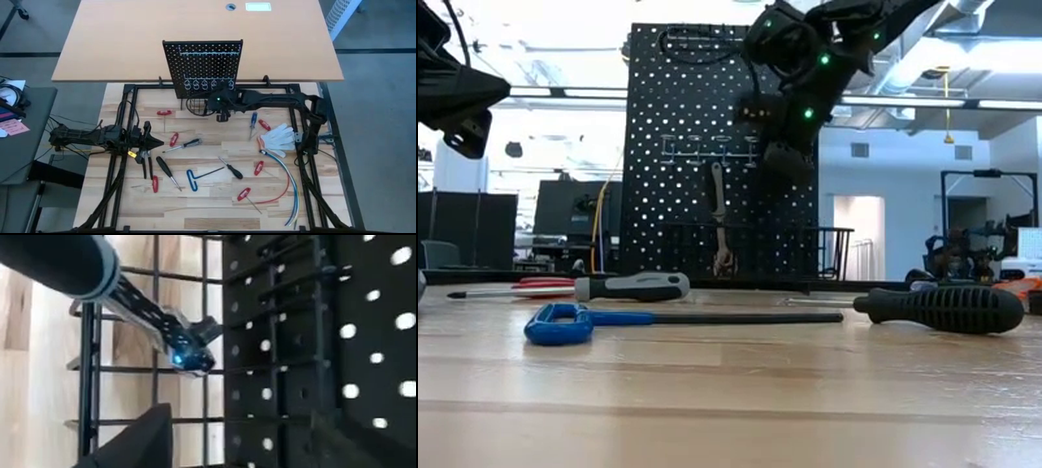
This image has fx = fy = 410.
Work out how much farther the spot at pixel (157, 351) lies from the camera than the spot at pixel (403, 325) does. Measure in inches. 3.2 inches
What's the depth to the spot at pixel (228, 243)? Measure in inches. 9.8 inches
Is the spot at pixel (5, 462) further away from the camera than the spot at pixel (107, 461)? yes
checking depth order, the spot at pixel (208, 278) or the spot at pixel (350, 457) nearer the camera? the spot at pixel (350, 457)
